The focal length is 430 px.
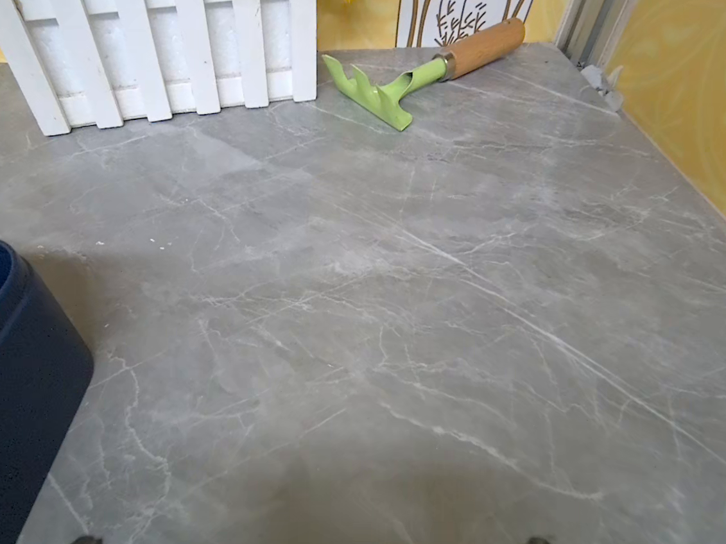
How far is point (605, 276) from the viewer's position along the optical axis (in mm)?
255

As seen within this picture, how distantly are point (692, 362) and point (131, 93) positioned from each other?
0.362 m

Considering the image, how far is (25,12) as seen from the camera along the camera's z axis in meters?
0.248

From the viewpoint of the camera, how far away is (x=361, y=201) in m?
0.276

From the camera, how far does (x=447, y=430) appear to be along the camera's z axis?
182 millimetres

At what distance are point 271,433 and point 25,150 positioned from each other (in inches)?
10.64

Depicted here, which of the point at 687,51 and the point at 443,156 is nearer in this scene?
the point at 443,156

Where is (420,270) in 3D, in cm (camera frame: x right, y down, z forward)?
(2.9, 0.0, 24.2)

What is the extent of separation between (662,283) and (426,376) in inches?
5.66

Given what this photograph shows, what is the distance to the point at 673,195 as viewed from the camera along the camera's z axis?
313mm

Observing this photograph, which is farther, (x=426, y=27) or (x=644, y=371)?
(x=426, y=27)

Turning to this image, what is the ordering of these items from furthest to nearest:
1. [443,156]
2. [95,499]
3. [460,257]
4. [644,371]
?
[443,156], [460,257], [644,371], [95,499]

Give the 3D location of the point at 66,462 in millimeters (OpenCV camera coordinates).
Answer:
(-116, 70, 148)

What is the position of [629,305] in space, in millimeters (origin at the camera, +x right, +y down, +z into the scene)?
(131, 18, 242)

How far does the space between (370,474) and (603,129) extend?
1.020ft

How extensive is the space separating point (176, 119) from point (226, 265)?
155 mm

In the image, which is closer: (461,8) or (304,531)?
(304,531)

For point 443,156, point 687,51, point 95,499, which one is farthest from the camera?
point 687,51

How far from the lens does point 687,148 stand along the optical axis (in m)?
0.365

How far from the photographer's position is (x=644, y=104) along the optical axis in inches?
15.87

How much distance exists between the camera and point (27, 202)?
9.64 inches

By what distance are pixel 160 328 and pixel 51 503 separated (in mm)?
81

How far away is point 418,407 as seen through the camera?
0.187m
